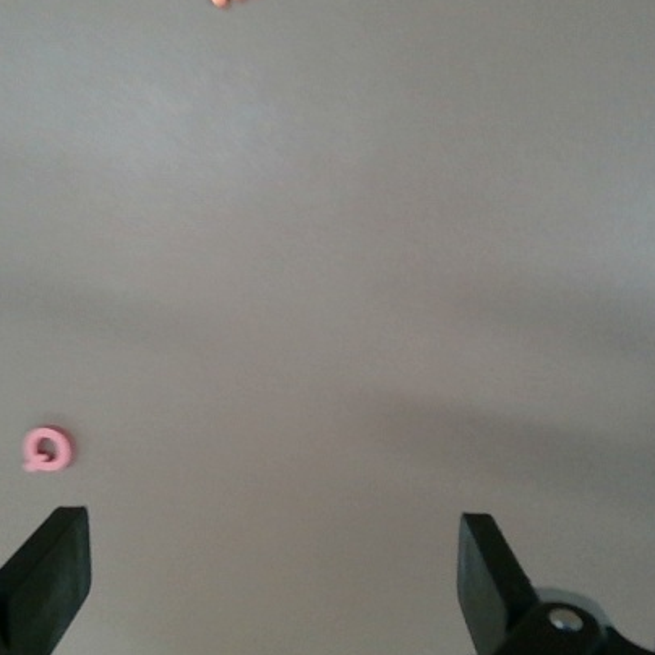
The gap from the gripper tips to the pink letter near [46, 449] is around 13.3 in.
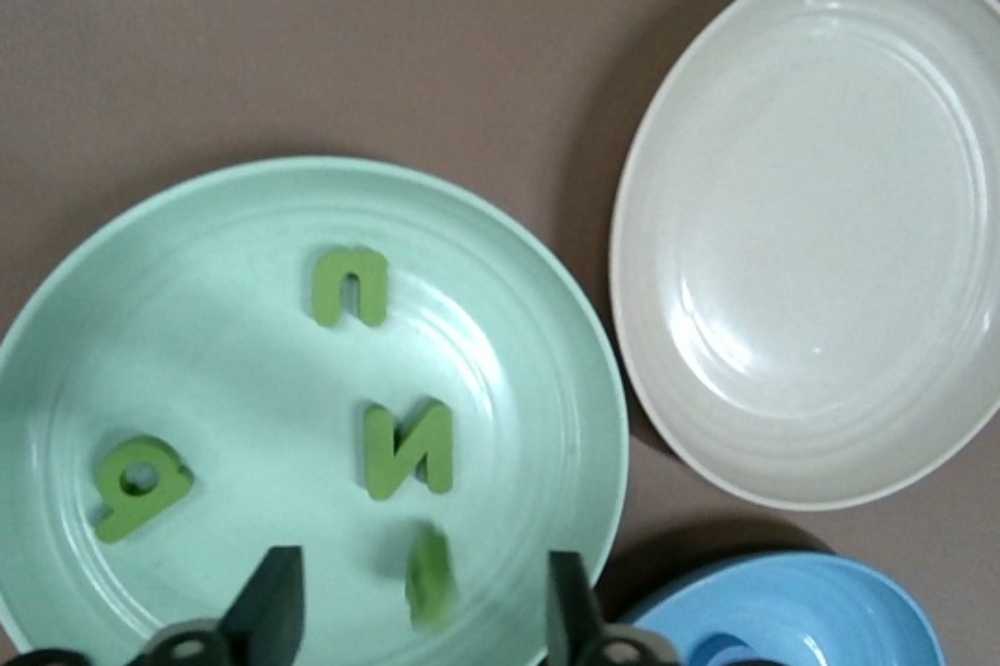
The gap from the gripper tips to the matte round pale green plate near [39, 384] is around 5.0 in.
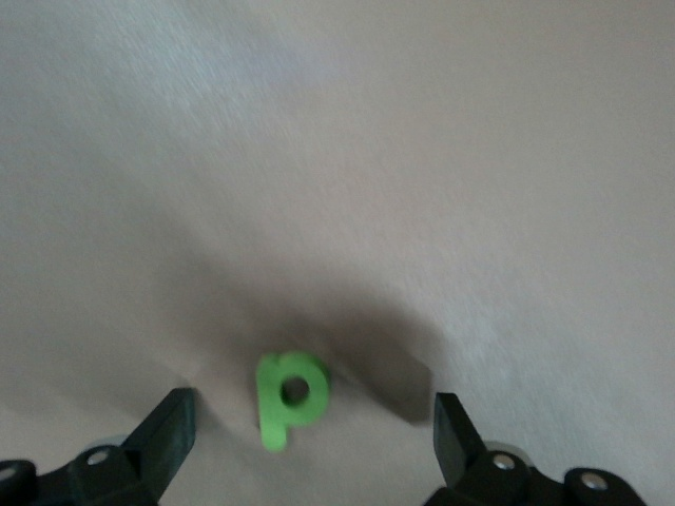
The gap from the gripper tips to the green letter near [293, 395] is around 0.8 in.
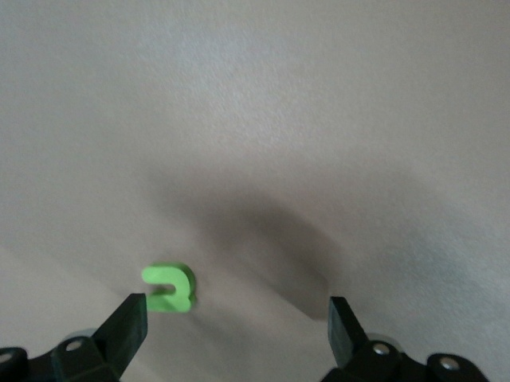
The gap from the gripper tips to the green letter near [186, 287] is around 1.2 in.
